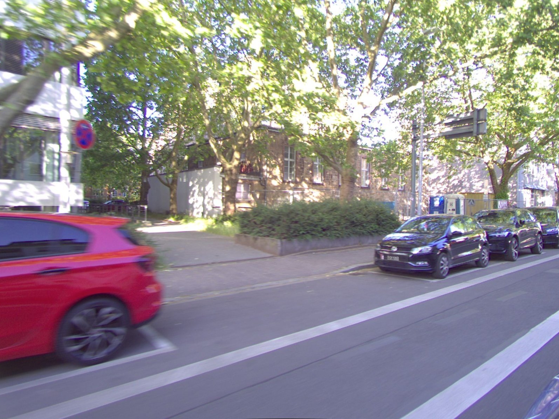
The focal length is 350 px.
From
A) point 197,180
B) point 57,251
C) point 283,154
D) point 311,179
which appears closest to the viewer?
point 57,251

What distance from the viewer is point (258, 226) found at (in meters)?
11.3

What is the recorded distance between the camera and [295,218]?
1055cm

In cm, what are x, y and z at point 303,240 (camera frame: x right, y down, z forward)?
(72, 90, 1050)

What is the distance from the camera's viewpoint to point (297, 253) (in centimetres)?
1035

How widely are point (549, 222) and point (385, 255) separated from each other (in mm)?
11187

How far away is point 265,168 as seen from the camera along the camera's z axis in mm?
28703

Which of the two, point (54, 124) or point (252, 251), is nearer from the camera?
point (252, 251)

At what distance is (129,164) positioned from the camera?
37.9 metres

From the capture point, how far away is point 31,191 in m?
16.9

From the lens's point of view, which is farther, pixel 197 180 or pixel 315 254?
pixel 197 180

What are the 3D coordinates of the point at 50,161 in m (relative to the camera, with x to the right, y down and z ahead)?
(-11.79, -2.37, 18.09)

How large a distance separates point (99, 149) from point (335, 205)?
27757 millimetres

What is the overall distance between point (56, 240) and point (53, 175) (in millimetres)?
17121

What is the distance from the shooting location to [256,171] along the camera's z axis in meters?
29.0

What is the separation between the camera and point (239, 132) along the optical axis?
71.3ft

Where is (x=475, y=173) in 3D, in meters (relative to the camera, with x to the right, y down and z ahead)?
(23.77, -4.20, 41.52)

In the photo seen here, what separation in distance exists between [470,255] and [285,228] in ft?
16.1

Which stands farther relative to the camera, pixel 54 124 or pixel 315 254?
pixel 54 124

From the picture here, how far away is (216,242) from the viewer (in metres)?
11.8

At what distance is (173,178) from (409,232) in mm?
21843

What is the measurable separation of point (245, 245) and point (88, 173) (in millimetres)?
34476

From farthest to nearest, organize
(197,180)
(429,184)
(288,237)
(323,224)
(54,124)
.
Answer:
(429,184)
(197,180)
(54,124)
(323,224)
(288,237)
